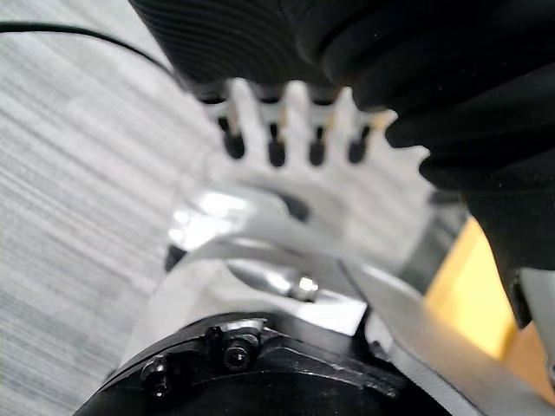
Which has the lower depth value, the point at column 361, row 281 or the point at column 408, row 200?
The point at column 361, row 281.
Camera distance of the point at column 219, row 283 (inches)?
3.9 inches.
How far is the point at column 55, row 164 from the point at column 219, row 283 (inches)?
19.9 inches.
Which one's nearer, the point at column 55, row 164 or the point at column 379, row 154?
The point at column 55, row 164.
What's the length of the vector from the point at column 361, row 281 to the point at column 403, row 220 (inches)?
21.4 inches.
